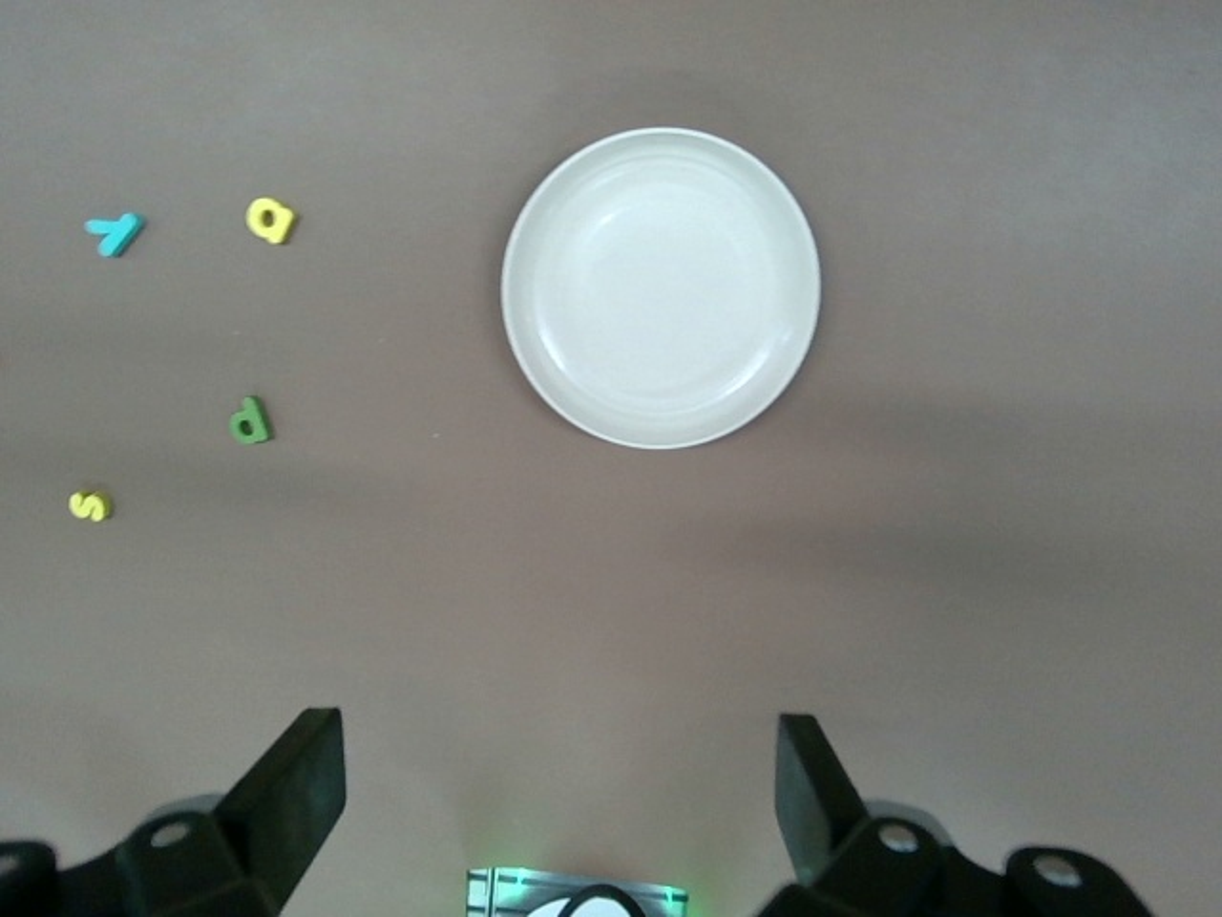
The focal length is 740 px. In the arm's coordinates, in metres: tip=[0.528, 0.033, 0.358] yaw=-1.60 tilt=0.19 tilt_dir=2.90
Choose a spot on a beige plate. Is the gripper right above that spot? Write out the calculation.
Beige plate: pixel (661, 289)
Spot straight below the gripper: (614, 396)
Error right in the image ~ 0.032 m
Error up in the image ~ 0.071 m
Image right, in the arm's axes = (cos(yaw), sin(yaw)) = (cos(-1.60), sin(-1.60)) = (-0.029, -1.000)
Image up, in the arm's axes = (-sin(yaw), cos(yaw)) = (1.000, -0.029)
Move = error right * image right + error up * image up = 0.032 * (-0.029, -1.000) + 0.071 * (1.000, -0.029) = (0.070, -0.034) m
Target = tip + move = (0.528, 0.033) + (0.070, -0.034) = (0.598, -0.001) m
Length of the move = sqrt(0.070**2 + (-0.034)**2) = 0.078 m
Lined up (within 0.02 m)? 0.078 >= 0.02, so no
